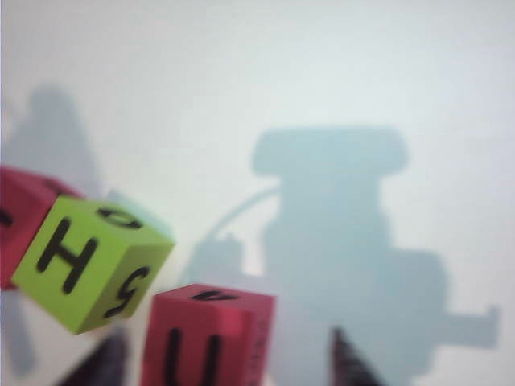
Operator: To get the red block @ (29, 195) out of the picture by the longest sideways route, do I slide it right or left?
Robot: right
Operator: If you push the green block @ (93, 259) sideways from its right side, as seen from the camera, does it move away from the gripper or toward the gripper?
Robot: away from the gripper
Operator: Which half of the photo should I crop off to remove the red block @ (29, 195), right or left?
Robot: left
